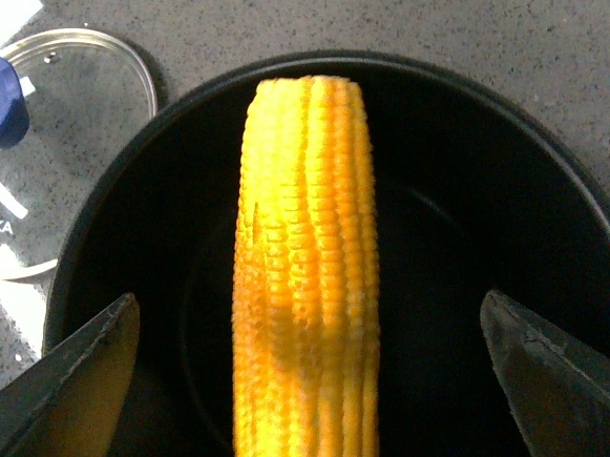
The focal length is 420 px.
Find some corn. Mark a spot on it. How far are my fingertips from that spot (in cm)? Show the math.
Where the fingertips would meet: pixel (307, 303), depth: about 10.0 cm
Corn: pixel (306, 319), depth: about 12.7 cm
Forward = object depth - fingertip depth = 12.7 - 10.0 = 2.7 cm
Right of the fingertips: about 0.2 cm
Down from the fingertips: about 1.1 cm
Straight-line distance = sqrt(forward^2 + right^2 + down^2) = sqrt(2.7^2 + 0.2^2 + 1.1^2) = 2.9 cm
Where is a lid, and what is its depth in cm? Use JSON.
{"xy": [16, 183], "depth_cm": 25.2}
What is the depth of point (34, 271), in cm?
22.7
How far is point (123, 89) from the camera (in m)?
0.260
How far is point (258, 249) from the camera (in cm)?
13.4
